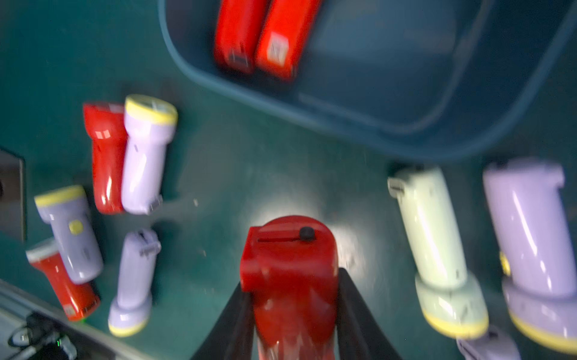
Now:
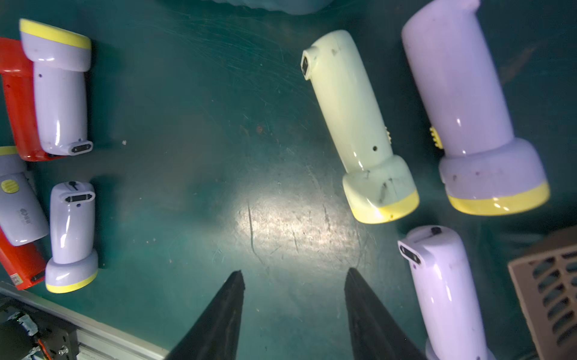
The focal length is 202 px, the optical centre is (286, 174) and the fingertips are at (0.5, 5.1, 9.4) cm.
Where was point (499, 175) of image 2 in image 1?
[565, 320]
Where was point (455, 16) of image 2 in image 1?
[542, 188]
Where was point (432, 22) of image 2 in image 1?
[522, 186]
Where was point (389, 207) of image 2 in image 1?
[467, 325]
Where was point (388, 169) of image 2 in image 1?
[468, 293]
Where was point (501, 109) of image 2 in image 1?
[569, 264]
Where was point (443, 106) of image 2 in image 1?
[520, 250]
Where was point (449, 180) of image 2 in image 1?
[517, 306]
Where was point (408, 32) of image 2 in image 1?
[494, 182]
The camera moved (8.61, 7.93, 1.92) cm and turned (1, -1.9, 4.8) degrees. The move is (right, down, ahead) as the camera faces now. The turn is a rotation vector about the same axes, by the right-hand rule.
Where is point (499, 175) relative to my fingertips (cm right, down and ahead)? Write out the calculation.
In image 1: (565, 320)
Lens distortion: small, but non-square pixels can throw off triangulation
Estimated depth ~ 11.1 cm
Right of the camera = (x - centre x) * depth / focal length = (499 - 286) * 11.1 / 202 = 11.7 cm
Down from the camera = (y - centre y) * depth / focal length = (175 - 174) * 11.1 / 202 = 0.1 cm
From the fingertips = (right, down, depth) - fingertips = (11.7, 0.1, 11.1) - (0.5, 5.1, 9.4) = (11.2, -5.0, 1.7) cm
Is that point where the fingertips would close? no
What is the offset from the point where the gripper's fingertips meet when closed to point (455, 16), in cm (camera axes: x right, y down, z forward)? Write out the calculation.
In image 1: (542, 188)
Lens distortion: small
Without the rotation = (542, 188) rotated by (-1, 1.9, -4.8) degrees = (561, 170)
Parallax in y = 170 - 16 = 154 px
Pixels from centre = 170 - 174 = -4 px
Depth = (focal length * move down - pixels from centre * move ahead) / parallax = (202 * 7.93 - (-4) * 1.92) / 154 = (1601.86 - (-7.68)) / 154 = 1609.54 / 154 = 10.5 cm
Right of the camera ~ 8.8 cm
Down from the camera ~ -7.7 cm
From the fingertips = (right, down, depth) - fingertips = (8.8, -7.7, 10.5) - (0.5, 5.1, 9.4) = (8.3, -12.8, 1.1) cm
Is that point where the fingertips would close? no
